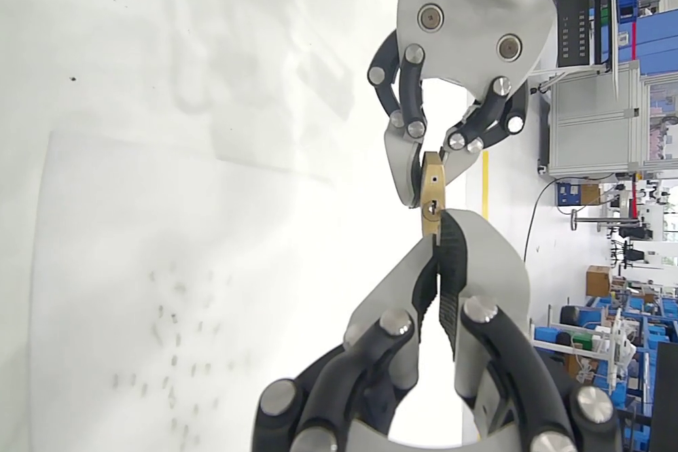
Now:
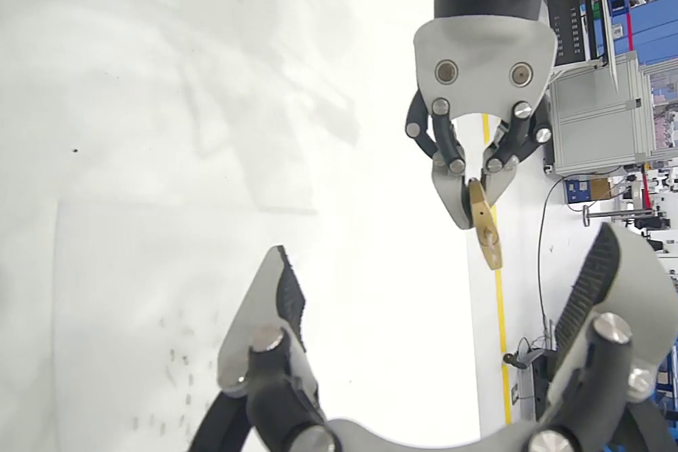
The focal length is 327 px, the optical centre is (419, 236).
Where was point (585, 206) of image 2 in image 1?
[573, 210]
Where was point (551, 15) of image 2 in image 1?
[560, 14]
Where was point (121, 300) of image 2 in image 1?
[107, 244]
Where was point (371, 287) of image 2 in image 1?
[364, 261]
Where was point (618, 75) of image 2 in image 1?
[619, 82]
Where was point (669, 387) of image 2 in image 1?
[639, 393]
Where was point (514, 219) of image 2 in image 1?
[505, 217]
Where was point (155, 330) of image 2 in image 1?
[140, 280]
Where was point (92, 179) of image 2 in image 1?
[85, 113]
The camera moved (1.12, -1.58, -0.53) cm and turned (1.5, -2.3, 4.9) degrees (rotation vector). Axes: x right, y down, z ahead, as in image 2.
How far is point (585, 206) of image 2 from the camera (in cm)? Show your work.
Same point in image 1: (573, 210)
Lens distortion: small
With the camera's turn undone = (573, 210) rotated by (-1.5, 2.3, -4.9) degrees = (586, 204)
Disparity in y = 204 - 206 = -2 px, too small to triangulate
Depth by eye ~ 450.0 cm
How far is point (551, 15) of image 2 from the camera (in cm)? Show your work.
Same point in image 1: (560, 14)
Lens distortion: too large to triangulate
Depth by eye ~ 285.8 cm
